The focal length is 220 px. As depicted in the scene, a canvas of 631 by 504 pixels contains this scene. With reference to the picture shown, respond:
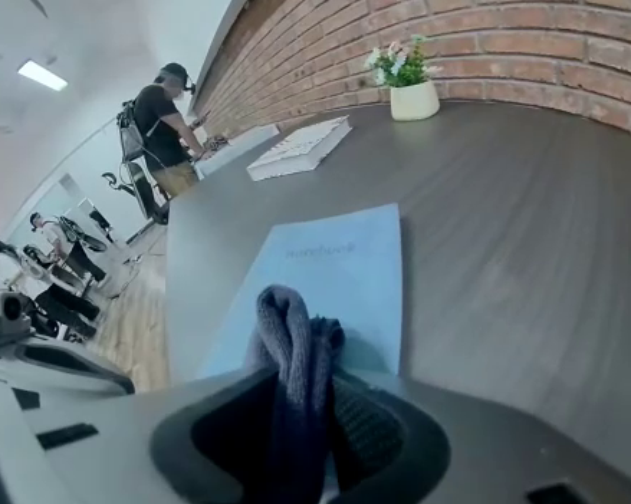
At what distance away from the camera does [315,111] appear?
3.276ft

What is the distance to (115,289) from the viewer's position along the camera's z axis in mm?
2348

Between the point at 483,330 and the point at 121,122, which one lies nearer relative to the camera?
the point at 483,330

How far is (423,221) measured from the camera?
20.0 cm

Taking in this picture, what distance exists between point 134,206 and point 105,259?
1158 mm

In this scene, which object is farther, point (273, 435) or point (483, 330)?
point (483, 330)

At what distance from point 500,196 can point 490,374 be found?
182 millimetres

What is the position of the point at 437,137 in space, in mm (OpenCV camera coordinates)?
(217, -204, 335)

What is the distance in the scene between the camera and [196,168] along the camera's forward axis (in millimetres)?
1333

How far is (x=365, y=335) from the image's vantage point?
13.0cm

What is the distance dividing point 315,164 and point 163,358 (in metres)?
1.54

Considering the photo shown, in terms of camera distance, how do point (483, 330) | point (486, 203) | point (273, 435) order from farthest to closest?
point (486, 203), point (483, 330), point (273, 435)

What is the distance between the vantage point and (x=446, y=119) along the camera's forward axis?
1.263ft

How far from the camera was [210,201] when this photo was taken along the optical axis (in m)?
0.51

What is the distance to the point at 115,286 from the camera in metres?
2.42

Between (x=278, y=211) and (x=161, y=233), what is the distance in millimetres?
3759

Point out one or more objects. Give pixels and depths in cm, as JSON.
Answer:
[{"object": "notebook", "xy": [331, 272], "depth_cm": 18.1}, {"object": "cloth", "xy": [288, 353], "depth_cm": 8.8}, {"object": "person", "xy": [164, 115], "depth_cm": 105.5}]

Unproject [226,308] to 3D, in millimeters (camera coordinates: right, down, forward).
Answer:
(-91, 57, 206)
